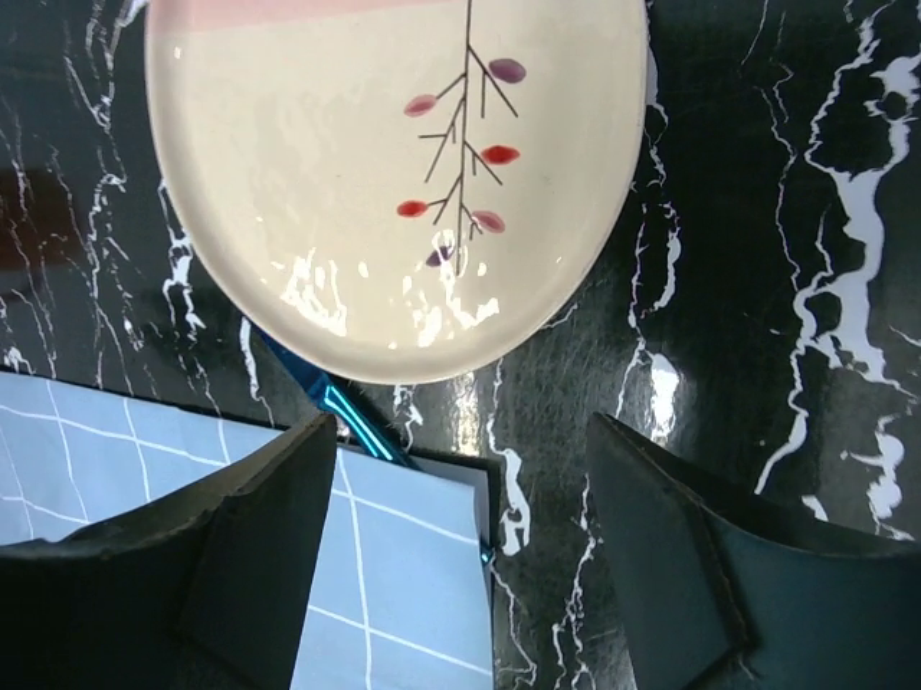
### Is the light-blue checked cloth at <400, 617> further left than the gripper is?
yes

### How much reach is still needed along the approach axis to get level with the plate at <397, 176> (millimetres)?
105mm

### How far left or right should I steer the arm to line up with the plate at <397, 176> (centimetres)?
left 2cm

